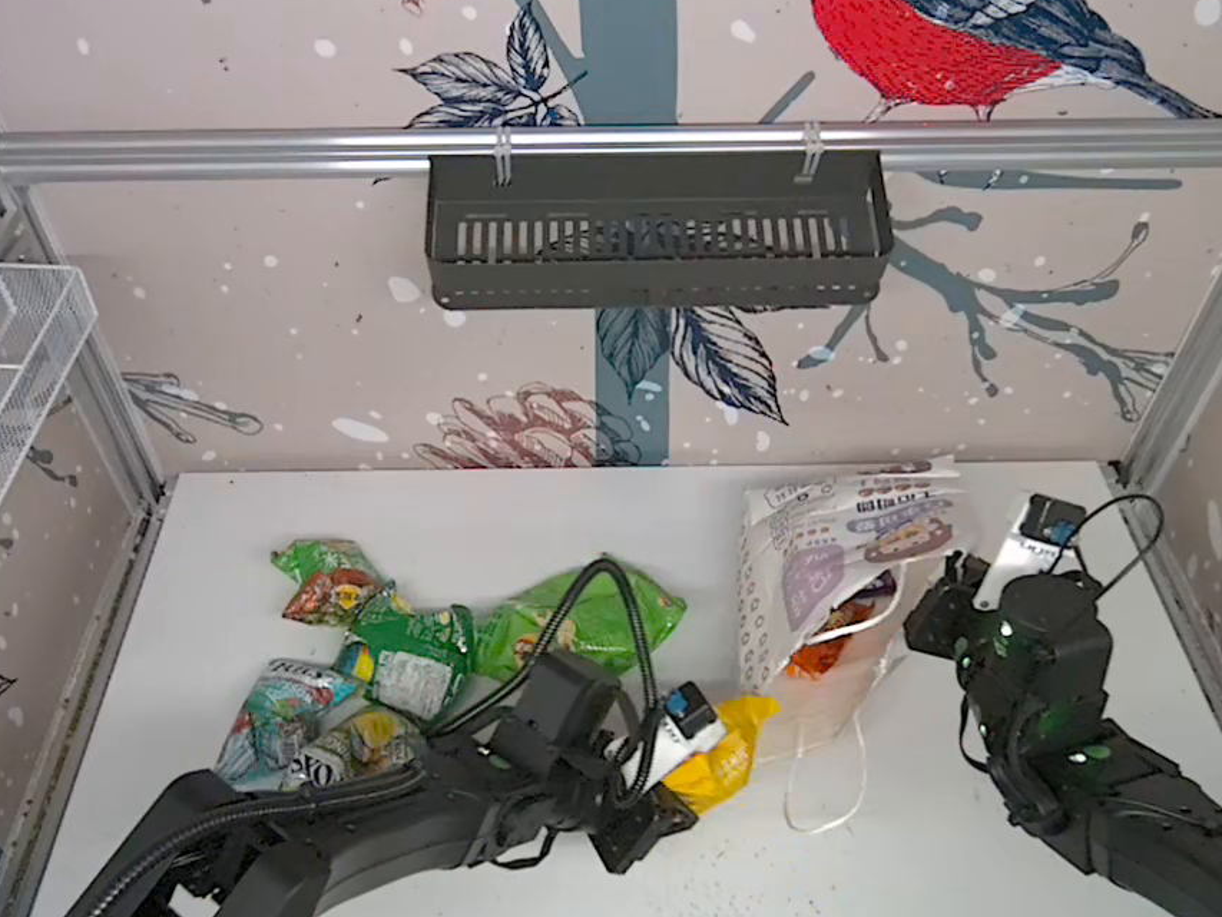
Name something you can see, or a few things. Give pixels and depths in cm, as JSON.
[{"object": "green red snack pack", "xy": [333, 579], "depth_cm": 105.6}, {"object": "aluminium frame crossbar", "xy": [13, 152], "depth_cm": 93.4}]
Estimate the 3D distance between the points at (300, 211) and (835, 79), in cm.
51.7
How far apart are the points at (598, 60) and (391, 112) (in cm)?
19.1
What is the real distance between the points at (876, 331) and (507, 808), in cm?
72.4
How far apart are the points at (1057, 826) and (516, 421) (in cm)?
76.3
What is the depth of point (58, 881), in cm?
92.4
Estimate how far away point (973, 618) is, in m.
0.748
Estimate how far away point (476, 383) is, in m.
1.181
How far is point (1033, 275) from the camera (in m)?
1.077
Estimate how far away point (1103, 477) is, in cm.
123.9
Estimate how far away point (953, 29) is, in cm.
89.6
